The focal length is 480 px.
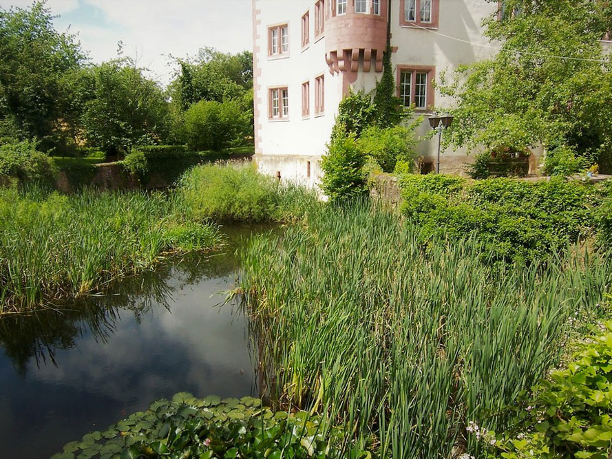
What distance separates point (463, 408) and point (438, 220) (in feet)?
15.8

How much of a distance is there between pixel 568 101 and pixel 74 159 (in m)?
17.4

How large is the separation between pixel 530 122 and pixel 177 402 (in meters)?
10.1

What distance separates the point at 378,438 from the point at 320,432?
0.75m

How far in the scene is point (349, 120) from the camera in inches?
568

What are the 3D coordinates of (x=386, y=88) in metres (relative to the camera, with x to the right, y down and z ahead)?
(2.42, -4.25, 14.50)

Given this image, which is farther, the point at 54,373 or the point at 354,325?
the point at 54,373

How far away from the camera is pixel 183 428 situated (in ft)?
12.3

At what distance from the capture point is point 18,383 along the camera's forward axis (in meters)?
5.42

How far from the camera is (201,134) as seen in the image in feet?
80.5

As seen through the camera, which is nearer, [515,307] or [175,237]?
[515,307]

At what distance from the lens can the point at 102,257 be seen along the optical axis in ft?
27.2

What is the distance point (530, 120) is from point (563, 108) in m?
0.99

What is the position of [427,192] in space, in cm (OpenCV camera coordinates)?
(212, -65, 845)

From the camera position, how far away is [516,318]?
4205 millimetres

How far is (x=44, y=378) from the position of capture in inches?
217

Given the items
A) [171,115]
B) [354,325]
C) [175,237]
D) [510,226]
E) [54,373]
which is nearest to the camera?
[354,325]

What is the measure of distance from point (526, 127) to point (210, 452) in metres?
10.6

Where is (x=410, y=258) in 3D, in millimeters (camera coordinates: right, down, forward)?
(1434, 397, 6606)

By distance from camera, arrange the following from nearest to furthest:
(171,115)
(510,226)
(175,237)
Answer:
1. (510,226)
2. (175,237)
3. (171,115)

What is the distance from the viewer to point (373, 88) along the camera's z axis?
47.7ft

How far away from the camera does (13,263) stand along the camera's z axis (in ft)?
23.4

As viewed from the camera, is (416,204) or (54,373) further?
(416,204)
